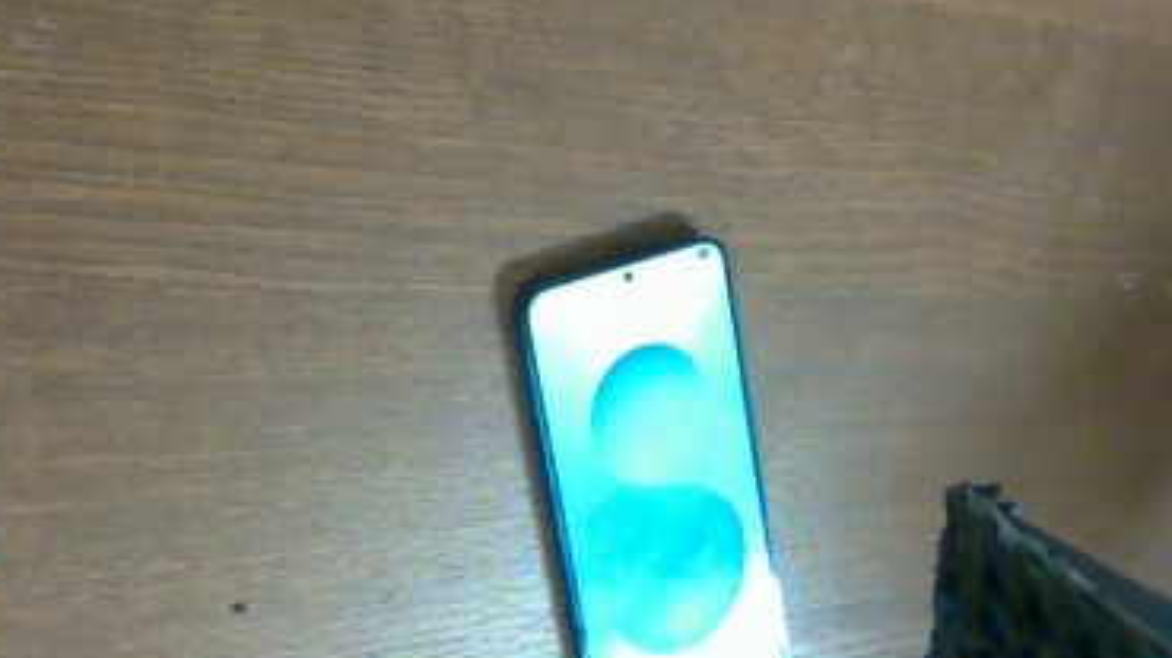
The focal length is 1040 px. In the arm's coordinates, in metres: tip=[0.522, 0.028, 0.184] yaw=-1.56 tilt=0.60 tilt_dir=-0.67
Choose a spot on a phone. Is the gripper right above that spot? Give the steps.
Phone: pixel (630, 325)
Where the gripper would land: (169, 313)
Gap right in the picture: about 0.136 m
Gap up in the picture: about -0.008 m
Picture right, in the arm's axes = (cos(yaw), sin(yaw)) = (cos(-1.56), sin(-1.56)) = (0.011, -1.000)
Picture up, in the arm's axes = (-sin(yaw), cos(yaw)) = (1.000, 0.011)
Move = gap right * picture right + gap up * picture up = 0.136 * (0.011, -1.000) + (-0.008) * (1.000, 0.011) = (-0.007, -0.136) m
Target = tip + move = (0.522, 0.028) + (-0.007, -0.136) = (0.515, -0.108) m
Distance to move = sqrt((-0.007)^2 + (-0.136)^2) = 0.136 m
Lined up (within 0.02 m)? 0.136 >= 0.02, so no
